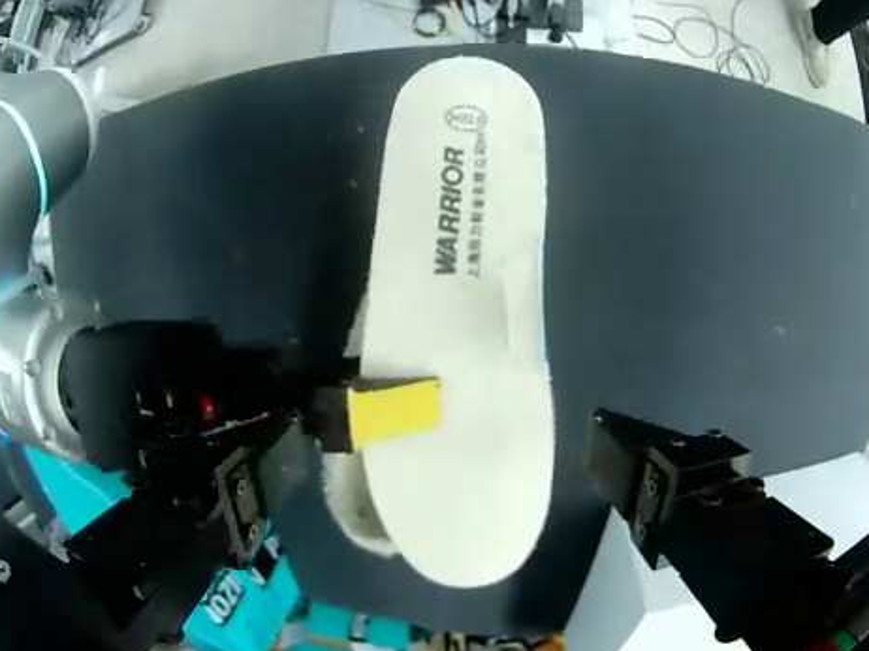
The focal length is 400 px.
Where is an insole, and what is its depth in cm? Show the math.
Position in the image: (459, 490)
Edge pixels: (366, 323), (543, 320)
Apparent size = sqrt((543 - 366)**2 + (323 - 320)**2) = 177 px
True size ~ 7.1 cm
Depth = focal length * true size / apparent size = 400 * 7.1 / 177 = 16.0 cm
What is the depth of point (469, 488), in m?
0.160
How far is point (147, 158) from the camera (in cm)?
32.7
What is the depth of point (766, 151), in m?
0.234
